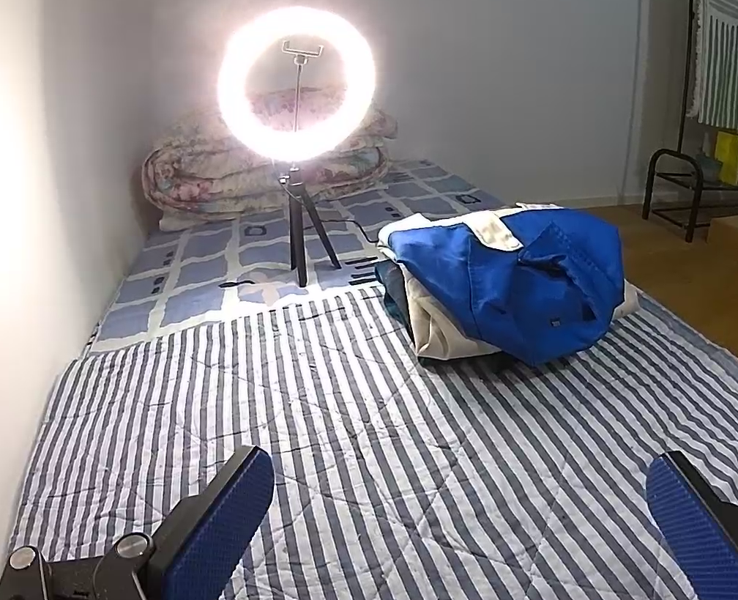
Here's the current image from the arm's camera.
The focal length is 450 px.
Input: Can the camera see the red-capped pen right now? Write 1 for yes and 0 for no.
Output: 0
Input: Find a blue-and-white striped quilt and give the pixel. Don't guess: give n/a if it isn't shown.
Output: (380, 461)
